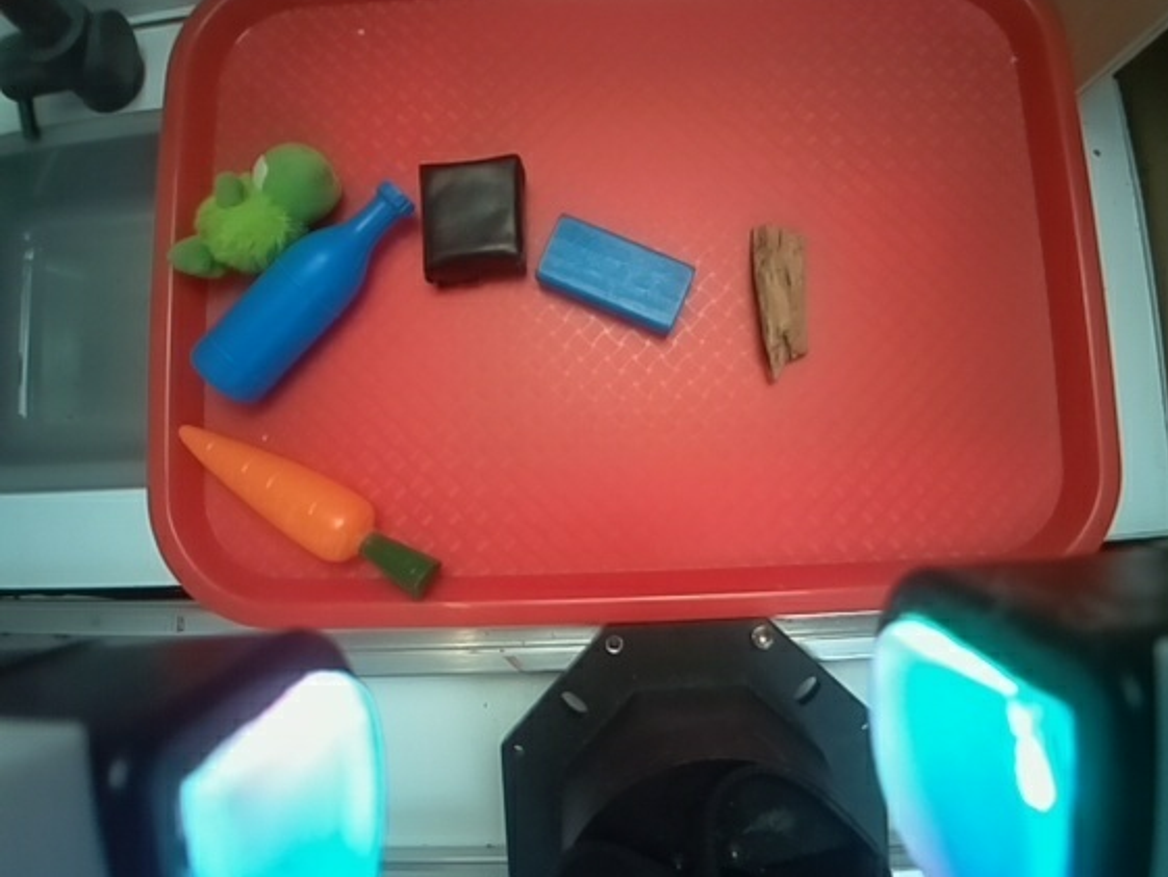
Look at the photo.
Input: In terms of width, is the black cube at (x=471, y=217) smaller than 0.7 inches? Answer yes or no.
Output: no
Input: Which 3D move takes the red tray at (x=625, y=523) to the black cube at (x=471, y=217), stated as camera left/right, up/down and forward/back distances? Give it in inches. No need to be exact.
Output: 2 inches left, 5 inches up and 0 inches back
